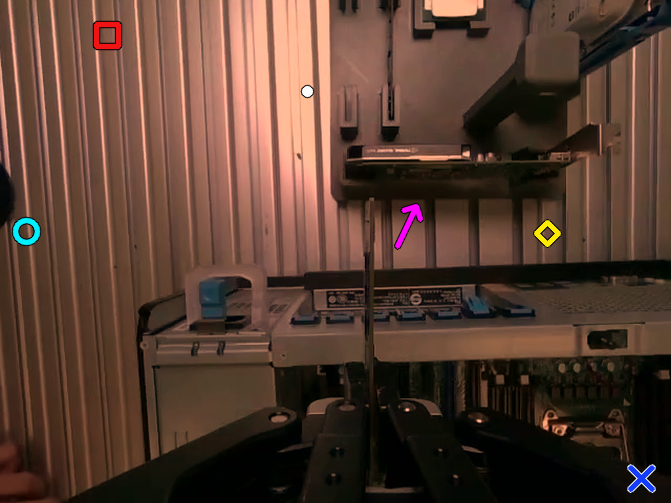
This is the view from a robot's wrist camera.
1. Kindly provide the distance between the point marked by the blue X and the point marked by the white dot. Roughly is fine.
36 cm
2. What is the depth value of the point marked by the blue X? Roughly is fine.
8 cm
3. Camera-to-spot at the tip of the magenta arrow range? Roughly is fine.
38 cm
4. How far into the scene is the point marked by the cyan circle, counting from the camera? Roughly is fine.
39 cm
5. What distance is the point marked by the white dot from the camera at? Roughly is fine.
37 cm
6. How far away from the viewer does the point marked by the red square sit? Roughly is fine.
38 cm
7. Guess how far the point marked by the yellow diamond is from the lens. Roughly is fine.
37 cm
